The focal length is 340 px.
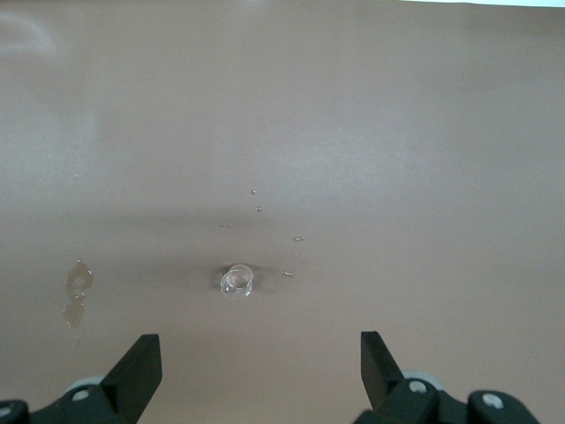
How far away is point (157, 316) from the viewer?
62.2 centimetres

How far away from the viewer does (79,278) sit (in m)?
0.614

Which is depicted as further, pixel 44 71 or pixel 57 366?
pixel 57 366

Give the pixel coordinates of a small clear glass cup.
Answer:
(237, 282)

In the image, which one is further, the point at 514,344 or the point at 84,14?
the point at 514,344

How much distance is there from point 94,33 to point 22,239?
385mm

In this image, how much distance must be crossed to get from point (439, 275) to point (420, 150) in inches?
9.09

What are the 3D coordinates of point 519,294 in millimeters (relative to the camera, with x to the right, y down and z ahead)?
(441, 152, 634)

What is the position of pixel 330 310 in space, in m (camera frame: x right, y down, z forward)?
(0.085, 0.179, 0.628)

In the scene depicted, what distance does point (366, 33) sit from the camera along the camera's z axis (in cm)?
59.0

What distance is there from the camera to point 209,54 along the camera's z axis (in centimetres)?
58.7

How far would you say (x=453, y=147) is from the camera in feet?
2.001

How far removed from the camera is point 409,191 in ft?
2.014

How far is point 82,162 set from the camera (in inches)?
23.50

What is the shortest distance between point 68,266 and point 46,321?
112 mm

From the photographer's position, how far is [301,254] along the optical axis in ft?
2.029

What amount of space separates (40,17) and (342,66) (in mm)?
521

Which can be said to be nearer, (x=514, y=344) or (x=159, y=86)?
(x=159, y=86)
